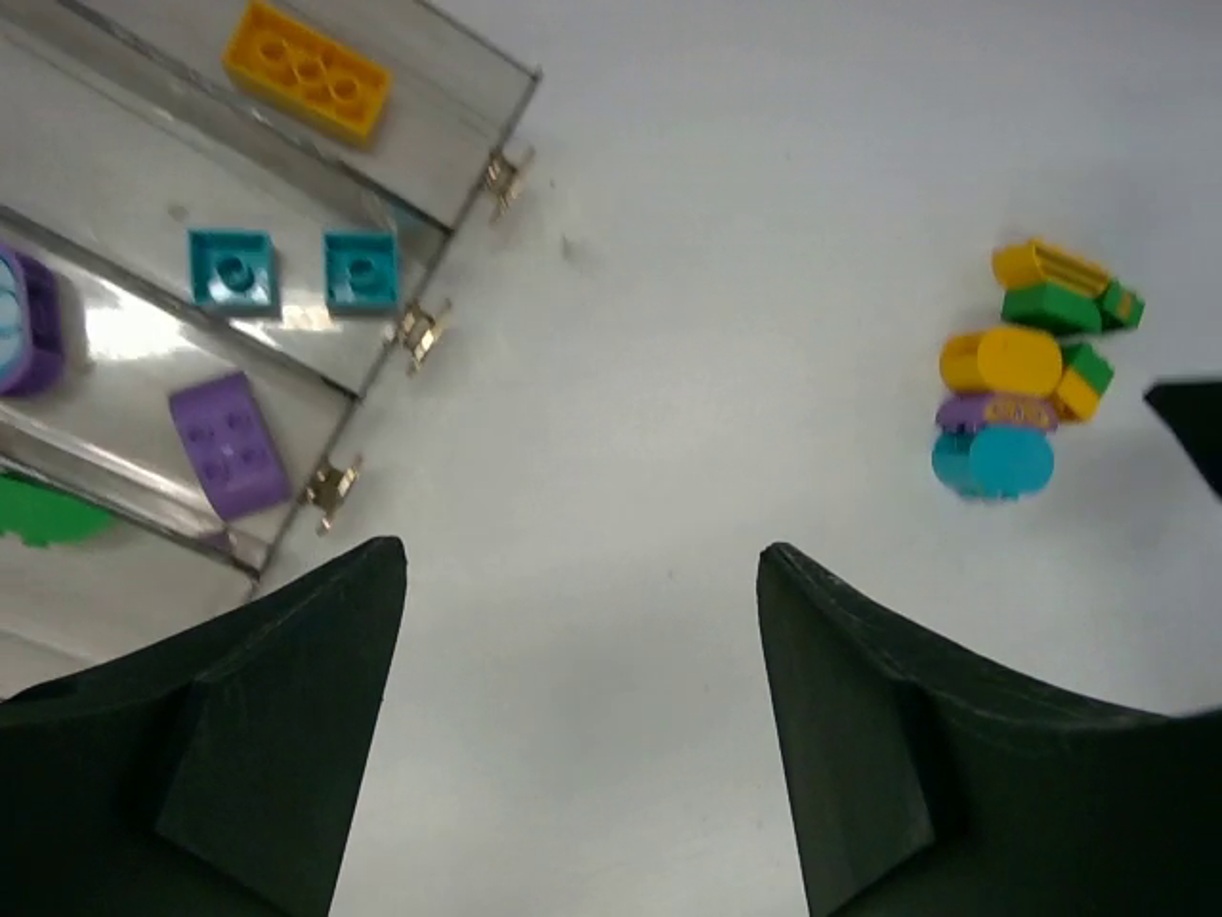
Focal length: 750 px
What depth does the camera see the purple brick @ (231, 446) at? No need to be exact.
about 32 centimeters
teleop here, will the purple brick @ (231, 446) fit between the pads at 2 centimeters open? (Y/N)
N
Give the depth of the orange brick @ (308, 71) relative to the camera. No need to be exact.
about 33 centimeters
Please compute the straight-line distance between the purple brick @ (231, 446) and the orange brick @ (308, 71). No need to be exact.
about 17 centimeters
